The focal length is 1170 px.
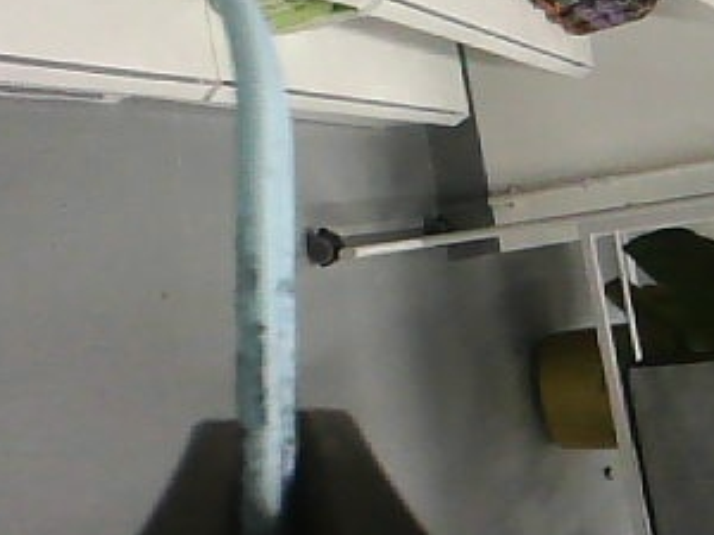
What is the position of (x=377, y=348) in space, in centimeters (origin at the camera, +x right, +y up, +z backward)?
(3.4, -14.4, -210.9)

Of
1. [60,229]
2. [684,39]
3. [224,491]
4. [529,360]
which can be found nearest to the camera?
[224,491]

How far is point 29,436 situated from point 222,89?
0.505 m

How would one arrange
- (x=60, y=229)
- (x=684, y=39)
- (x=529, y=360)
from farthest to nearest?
(x=529, y=360) → (x=684, y=39) → (x=60, y=229)

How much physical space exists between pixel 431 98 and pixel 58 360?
3.123ft

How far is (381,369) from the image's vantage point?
2.113 meters

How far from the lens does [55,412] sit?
1389 mm

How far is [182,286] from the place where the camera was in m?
1.644

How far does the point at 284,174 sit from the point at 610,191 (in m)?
2.338

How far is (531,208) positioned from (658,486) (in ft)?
2.168

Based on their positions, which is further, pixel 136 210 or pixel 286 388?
pixel 136 210

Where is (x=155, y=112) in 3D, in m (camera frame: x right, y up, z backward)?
(-0.287, 0.221, -1.652)

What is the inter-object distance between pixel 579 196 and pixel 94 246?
1215mm

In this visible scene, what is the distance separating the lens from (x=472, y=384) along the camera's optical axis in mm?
2440

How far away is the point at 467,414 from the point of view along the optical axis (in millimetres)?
2391

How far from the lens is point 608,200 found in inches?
94.05

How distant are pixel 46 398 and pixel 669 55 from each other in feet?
4.805

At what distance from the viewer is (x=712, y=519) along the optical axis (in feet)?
6.579

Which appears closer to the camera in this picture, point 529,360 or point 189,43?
point 189,43

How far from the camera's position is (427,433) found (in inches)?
87.60

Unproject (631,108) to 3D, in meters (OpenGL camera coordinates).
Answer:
(0.540, 0.316, -2.361)

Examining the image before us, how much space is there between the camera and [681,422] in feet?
6.620
